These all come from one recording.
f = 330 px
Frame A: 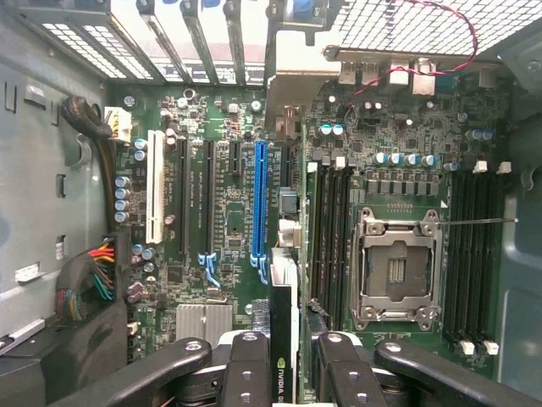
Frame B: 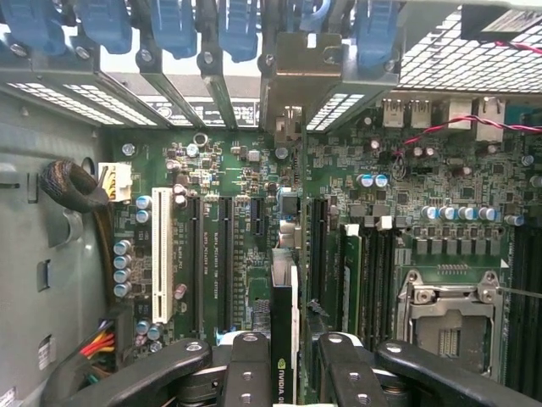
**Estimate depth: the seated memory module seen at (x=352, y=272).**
approximately 20 centimeters

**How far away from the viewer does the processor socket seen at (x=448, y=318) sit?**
approximately 23 centimeters

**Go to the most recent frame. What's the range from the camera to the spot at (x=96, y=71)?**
approximately 11 centimeters

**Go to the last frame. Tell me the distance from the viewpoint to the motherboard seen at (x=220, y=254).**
approximately 22 centimeters

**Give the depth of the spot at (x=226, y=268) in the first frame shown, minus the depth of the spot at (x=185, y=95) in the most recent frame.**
13 centimeters

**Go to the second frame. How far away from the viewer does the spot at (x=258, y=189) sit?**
approximately 22 centimeters

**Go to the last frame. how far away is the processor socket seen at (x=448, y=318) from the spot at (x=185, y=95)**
approximately 22 centimeters

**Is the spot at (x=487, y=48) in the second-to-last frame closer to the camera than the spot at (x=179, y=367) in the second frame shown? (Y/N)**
N

